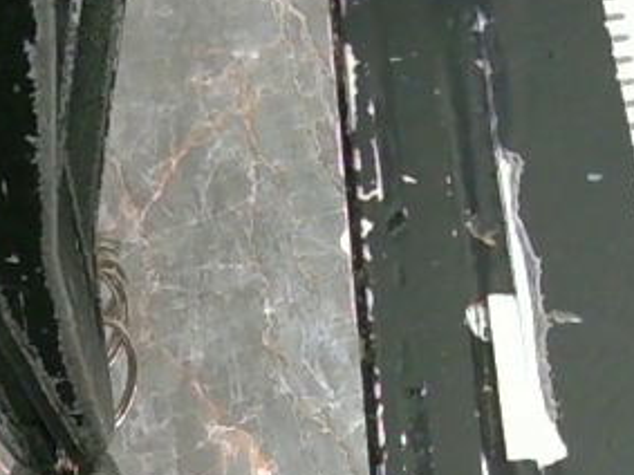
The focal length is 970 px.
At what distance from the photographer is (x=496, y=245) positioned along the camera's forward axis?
0.439 metres

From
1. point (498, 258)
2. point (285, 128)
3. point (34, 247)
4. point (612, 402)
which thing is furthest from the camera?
point (285, 128)

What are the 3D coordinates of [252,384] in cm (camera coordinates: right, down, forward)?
(-2.9, 6.4, 42.2)

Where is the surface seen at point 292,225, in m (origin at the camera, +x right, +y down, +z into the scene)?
(-0.013, -0.005, 0.451)

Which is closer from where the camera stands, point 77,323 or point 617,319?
point 77,323

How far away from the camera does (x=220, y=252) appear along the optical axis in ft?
1.471

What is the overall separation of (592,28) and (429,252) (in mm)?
124

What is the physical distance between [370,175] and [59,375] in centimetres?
35.5

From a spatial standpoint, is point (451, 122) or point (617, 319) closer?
point (617, 319)

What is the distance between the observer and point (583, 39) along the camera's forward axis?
474 mm

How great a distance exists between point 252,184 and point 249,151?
18 millimetres

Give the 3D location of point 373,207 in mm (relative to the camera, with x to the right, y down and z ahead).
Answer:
(22, -12, 451)

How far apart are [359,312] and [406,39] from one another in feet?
0.438

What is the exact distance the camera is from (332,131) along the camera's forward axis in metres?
0.468

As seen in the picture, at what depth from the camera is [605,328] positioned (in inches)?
16.51

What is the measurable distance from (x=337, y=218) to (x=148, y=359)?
0.105 meters

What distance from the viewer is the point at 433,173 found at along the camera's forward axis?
455 mm

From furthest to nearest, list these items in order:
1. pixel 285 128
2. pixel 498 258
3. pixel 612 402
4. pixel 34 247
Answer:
pixel 285 128 > pixel 498 258 > pixel 612 402 > pixel 34 247

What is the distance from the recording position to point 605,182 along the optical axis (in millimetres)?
445

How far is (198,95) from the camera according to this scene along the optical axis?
0.483 metres

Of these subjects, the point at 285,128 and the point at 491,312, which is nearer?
the point at 491,312

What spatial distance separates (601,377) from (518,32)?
0.162m

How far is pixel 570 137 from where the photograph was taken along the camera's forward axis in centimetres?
45.5
